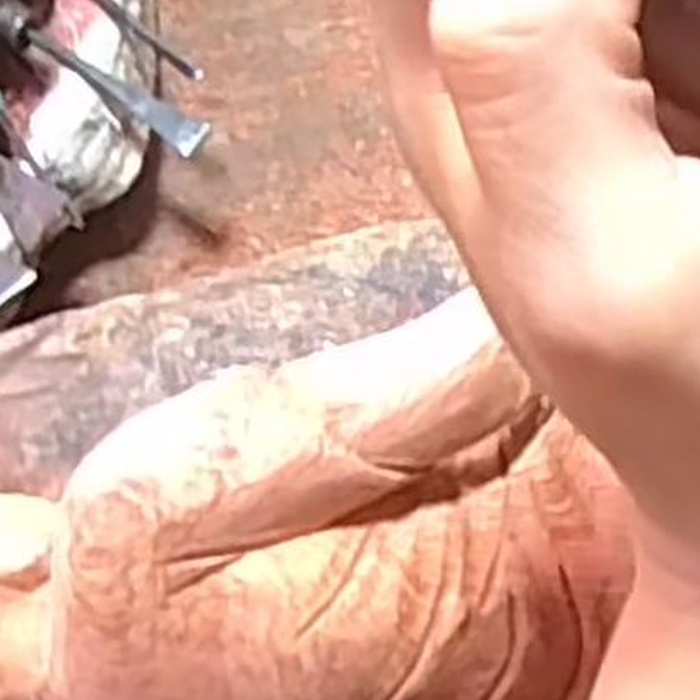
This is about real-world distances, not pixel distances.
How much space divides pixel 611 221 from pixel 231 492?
0.17 meters

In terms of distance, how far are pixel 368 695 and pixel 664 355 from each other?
185mm

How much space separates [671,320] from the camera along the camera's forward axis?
129mm

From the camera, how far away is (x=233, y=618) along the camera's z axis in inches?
11.33

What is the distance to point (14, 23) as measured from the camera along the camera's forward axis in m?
0.47

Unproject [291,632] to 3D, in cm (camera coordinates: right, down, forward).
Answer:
(-1.2, 6.1, 28.8)

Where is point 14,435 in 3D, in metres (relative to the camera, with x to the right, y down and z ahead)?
(-0.097, 0.025, 0.400)

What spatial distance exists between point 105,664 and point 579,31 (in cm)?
21.3

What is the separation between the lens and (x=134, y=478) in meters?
0.28

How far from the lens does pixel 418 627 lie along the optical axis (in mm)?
290

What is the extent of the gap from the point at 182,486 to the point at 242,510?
0.044 ft

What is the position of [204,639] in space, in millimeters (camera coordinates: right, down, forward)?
(-31, 62, 288)

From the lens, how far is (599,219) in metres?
0.13

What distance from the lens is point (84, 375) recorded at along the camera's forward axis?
0.40m

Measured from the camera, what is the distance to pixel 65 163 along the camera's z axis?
47.0 centimetres

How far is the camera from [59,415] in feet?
1.31

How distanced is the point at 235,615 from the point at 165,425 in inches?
1.70
